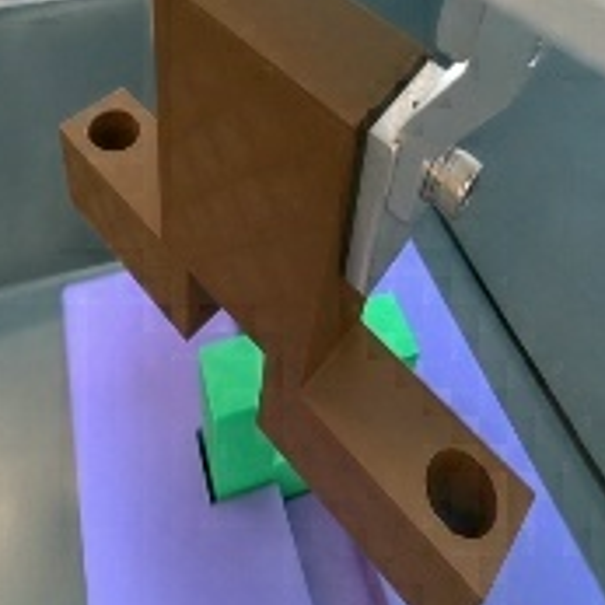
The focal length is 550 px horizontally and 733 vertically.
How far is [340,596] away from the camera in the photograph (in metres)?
0.276

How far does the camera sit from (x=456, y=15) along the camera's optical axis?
0.097 m

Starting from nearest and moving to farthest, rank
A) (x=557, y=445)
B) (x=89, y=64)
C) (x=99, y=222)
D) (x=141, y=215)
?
1. (x=141, y=215)
2. (x=99, y=222)
3. (x=89, y=64)
4. (x=557, y=445)

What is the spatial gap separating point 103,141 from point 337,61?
0.416 ft

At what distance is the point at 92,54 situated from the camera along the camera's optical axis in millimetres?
346

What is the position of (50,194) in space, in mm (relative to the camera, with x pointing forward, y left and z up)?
(371, 180, 58)

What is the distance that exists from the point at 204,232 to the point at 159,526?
0.491 ft

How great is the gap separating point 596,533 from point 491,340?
113 mm

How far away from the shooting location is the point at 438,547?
0.141 metres

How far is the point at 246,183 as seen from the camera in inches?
5.17

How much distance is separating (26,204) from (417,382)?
1.030ft

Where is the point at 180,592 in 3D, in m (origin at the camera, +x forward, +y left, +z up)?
(0.246, 0.056, -0.099)

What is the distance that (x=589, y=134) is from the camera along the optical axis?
401 mm

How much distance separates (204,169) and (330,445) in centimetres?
6.7

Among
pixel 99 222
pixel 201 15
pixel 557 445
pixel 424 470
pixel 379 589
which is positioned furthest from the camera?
pixel 557 445

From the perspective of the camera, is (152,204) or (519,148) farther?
(519,148)

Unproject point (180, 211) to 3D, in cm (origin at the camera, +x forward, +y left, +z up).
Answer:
(15.7, 3.6, 2.0)

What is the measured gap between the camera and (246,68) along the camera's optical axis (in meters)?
0.114

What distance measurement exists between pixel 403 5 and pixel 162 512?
321mm

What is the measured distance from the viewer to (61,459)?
1.074 ft

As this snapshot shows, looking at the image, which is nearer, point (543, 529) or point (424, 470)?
point (424, 470)

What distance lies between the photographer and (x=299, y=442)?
0.166 m

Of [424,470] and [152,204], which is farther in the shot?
[152,204]
